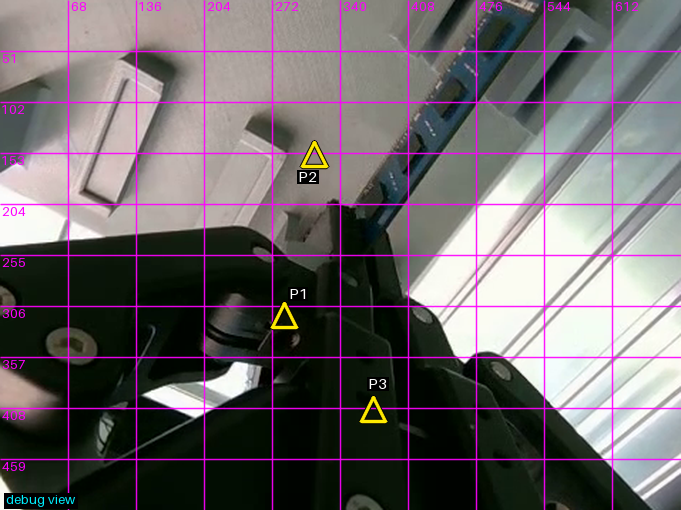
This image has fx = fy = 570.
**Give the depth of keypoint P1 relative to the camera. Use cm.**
about 11.1 cm

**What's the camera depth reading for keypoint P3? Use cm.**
about 8.4 cm

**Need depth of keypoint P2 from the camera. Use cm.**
about 21.2 cm

